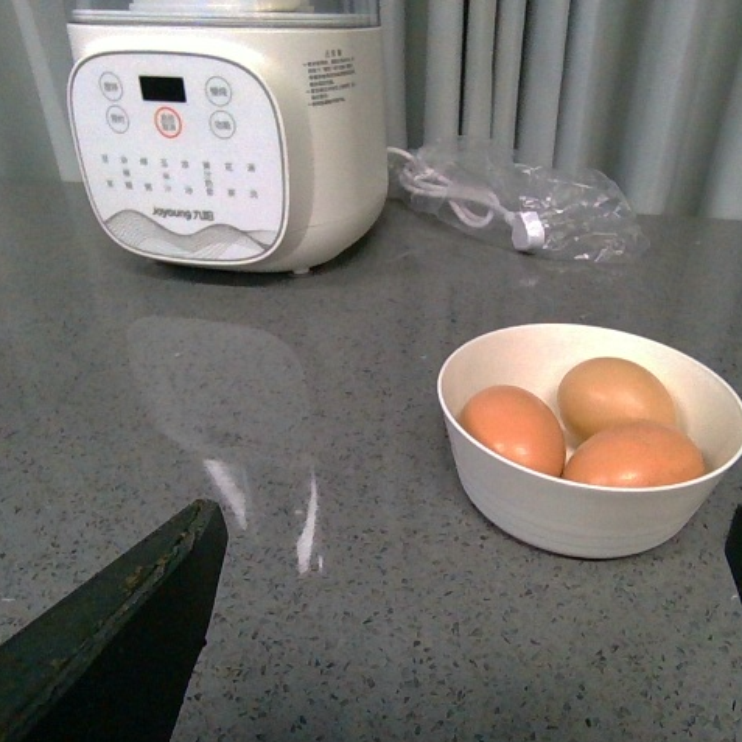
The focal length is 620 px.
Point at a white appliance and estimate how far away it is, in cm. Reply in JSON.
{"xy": [229, 117], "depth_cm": 37.2}
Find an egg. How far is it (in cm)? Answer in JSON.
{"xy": [504, 416], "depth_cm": 23.7}
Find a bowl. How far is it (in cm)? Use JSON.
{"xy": [563, 517], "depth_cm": 20.8}
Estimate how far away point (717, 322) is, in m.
0.413
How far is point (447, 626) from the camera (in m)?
0.203
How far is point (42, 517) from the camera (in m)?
0.243
